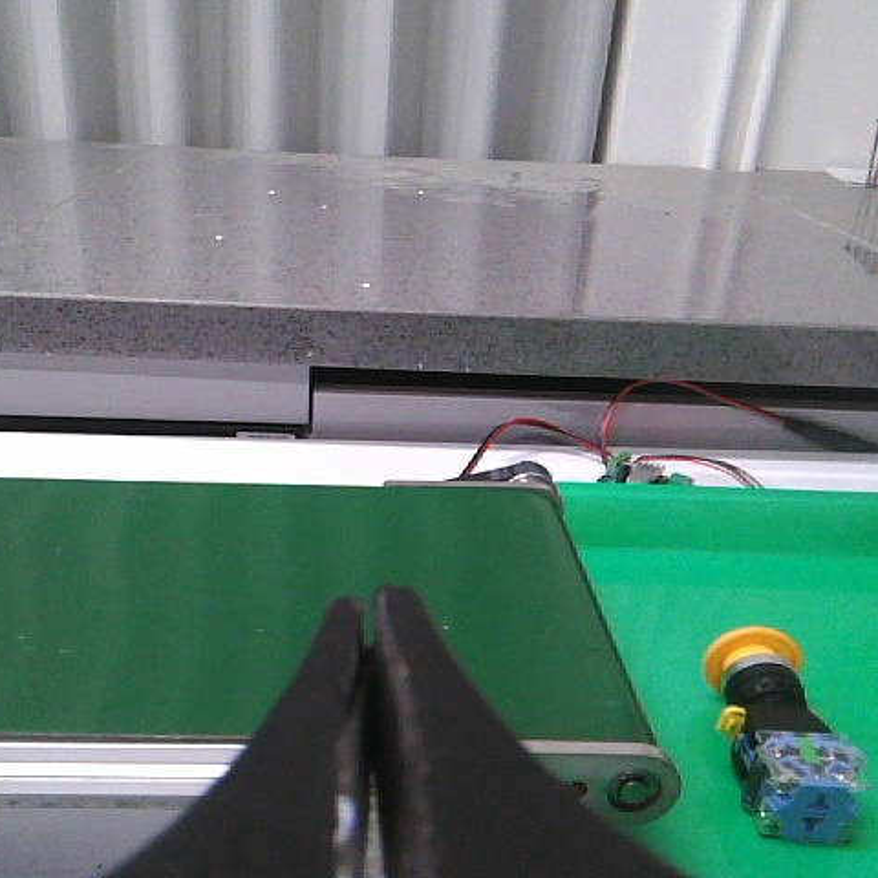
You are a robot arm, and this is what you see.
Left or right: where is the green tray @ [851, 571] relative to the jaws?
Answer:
right
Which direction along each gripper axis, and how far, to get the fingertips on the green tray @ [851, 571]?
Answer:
right 24.5 cm, then down 16.7 cm, then forward 31.3 cm
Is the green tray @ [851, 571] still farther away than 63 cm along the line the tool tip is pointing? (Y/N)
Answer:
N
